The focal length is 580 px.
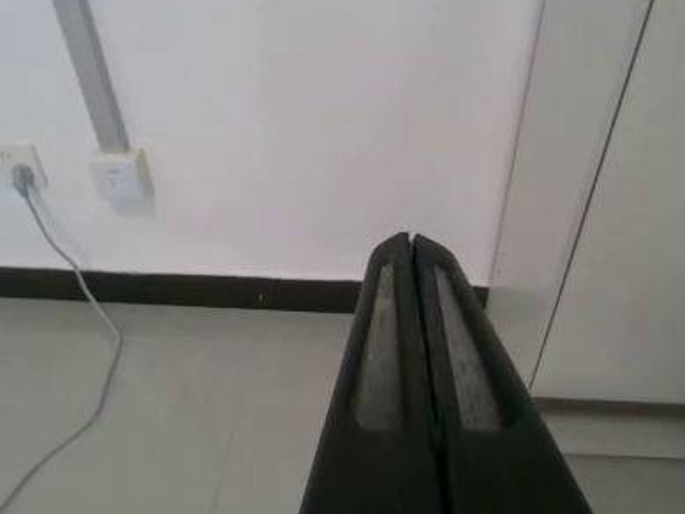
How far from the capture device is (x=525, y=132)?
785mm

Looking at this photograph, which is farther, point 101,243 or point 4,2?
point 101,243

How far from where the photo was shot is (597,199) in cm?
56.3

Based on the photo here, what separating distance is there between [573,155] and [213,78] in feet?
1.650

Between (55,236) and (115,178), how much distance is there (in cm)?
20.3

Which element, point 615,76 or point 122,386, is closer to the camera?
point 615,76

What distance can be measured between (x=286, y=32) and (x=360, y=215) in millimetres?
306

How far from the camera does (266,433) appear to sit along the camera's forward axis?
89.0cm

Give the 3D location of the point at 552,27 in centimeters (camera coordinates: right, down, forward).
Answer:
(24.9, -27.3, 68.3)

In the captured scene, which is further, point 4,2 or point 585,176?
point 4,2

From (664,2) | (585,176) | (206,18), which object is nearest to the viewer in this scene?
(664,2)

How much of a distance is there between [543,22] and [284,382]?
0.660 m

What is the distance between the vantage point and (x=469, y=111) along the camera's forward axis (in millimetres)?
830

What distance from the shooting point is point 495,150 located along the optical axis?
862mm

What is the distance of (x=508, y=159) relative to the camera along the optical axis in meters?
0.871

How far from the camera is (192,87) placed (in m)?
0.834

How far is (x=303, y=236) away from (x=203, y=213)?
170mm

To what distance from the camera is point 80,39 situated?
2.584 ft

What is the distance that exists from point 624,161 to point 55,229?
0.890 meters

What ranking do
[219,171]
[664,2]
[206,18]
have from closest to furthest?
[664,2] < [206,18] < [219,171]

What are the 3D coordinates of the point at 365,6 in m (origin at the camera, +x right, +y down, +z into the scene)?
(0.029, -0.325, 0.757)

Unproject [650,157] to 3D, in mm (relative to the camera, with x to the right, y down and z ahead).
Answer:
(289, -94, 532)

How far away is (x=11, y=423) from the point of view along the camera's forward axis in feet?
2.966
